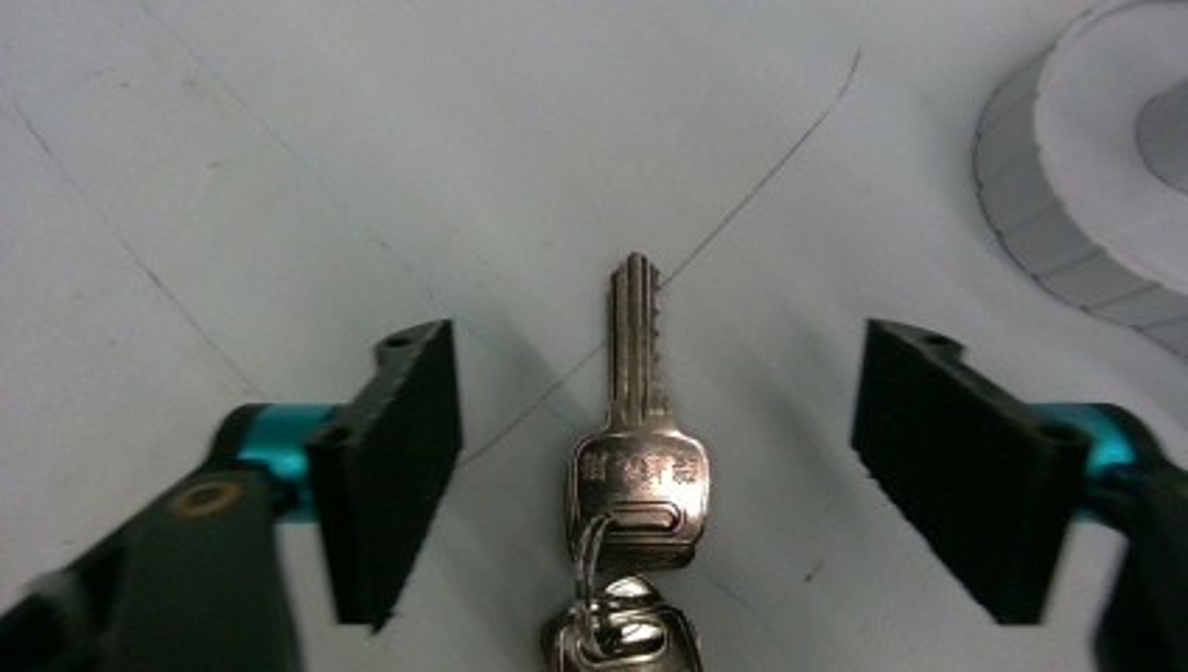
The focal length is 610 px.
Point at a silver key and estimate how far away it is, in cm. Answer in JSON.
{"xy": [637, 477], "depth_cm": 10.5}
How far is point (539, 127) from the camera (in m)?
0.123
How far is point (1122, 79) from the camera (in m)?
0.106
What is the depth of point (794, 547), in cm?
10.8
